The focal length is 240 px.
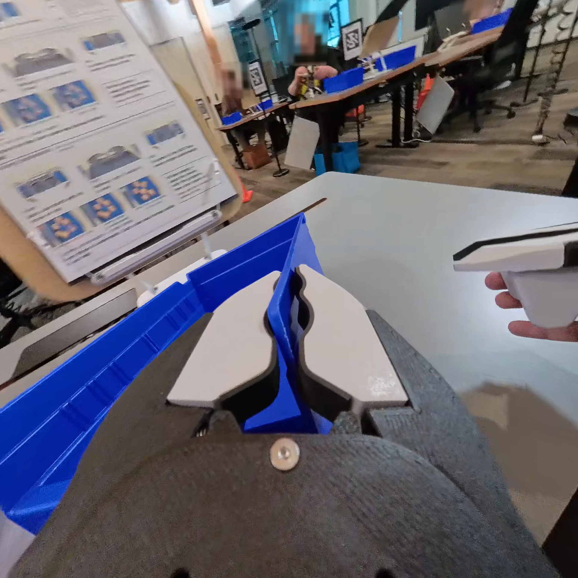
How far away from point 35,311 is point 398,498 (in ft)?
9.634

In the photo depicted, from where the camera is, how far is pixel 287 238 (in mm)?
335

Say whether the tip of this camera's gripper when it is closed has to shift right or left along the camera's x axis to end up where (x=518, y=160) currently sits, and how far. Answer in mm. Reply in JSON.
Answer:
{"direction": "right", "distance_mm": 1795}

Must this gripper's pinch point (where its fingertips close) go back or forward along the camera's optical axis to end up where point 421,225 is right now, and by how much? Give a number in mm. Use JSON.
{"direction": "forward", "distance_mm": 313}

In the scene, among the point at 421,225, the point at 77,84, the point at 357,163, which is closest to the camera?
the point at 77,84

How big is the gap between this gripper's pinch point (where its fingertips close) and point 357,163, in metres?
2.945

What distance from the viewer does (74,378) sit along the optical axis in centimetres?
19.9

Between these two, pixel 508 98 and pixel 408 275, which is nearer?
pixel 408 275

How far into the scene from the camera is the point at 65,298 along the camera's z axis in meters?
0.346

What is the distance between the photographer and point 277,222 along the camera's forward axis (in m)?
0.647

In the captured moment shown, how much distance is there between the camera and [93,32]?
0.351 metres

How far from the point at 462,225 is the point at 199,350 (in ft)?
1.624

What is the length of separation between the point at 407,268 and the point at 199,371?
1.254 feet

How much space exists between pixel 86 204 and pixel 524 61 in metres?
6.228

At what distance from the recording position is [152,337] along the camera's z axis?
27.1cm

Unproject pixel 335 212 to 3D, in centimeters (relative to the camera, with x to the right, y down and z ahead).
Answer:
(11.4, -18.6, 59.2)

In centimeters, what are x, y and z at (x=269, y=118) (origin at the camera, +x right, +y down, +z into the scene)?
(-34.2, -300.8, 426.9)

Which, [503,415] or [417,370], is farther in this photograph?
[503,415]

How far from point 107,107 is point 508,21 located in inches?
131.81

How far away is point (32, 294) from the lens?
106.33 inches

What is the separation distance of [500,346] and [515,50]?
3668 millimetres

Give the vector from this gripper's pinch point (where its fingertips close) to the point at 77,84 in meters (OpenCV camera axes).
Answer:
(-0.295, -0.276, 0.195)

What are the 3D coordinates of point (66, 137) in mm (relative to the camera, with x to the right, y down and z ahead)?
(-305, -208, 333)

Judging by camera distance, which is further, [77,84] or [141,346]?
[77,84]

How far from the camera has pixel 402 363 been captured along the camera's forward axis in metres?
0.074

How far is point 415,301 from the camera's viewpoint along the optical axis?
1.092ft

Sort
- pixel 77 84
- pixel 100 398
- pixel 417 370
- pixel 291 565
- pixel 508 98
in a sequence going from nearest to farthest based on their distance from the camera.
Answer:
pixel 291 565 → pixel 417 370 → pixel 100 398 → pixel 77 84 → pixel 508 98
